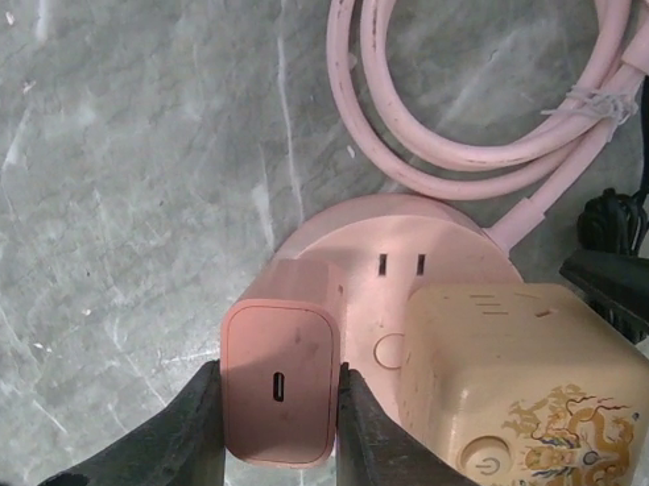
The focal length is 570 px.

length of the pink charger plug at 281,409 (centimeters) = 5
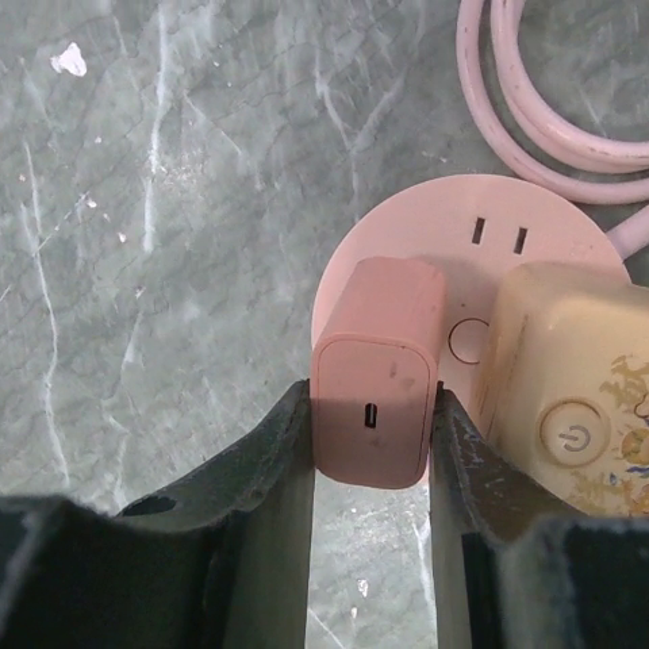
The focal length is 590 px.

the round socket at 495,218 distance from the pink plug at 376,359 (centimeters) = 7
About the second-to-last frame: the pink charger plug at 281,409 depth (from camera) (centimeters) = 13
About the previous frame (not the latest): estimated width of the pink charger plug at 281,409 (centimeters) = 3
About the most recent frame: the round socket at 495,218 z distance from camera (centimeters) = 18
